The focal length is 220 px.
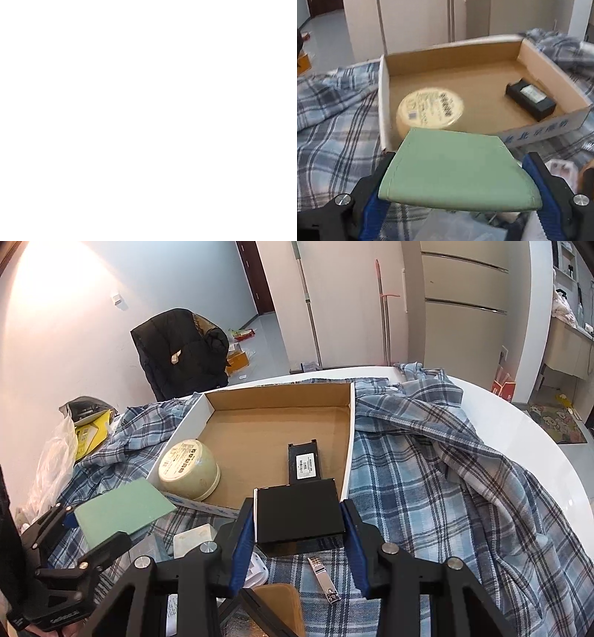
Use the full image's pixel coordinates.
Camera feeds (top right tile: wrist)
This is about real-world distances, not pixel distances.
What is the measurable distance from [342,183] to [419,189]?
0.495 feet

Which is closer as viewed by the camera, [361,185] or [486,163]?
[361,185]

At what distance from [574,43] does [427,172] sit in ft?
1.418

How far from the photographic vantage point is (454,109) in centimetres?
21.9

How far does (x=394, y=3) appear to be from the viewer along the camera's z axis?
1461mm

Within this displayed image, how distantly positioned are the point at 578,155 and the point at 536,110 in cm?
7.9

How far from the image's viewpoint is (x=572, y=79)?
1.110 ft

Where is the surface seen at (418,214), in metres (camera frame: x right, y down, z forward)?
(-0.025, 0.086, 0.191)

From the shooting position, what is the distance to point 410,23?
62.84 inches

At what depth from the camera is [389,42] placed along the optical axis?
1.653m

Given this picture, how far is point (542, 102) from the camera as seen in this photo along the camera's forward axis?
270mm

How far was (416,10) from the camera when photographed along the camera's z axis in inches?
60.47

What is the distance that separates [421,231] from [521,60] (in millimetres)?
322

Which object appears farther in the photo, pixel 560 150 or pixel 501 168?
pixel 560 150

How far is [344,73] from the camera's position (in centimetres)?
35.5

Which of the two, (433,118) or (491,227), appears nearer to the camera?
(491,227)

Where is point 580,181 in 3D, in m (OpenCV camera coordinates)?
(0.133, 0.065, 0.189)
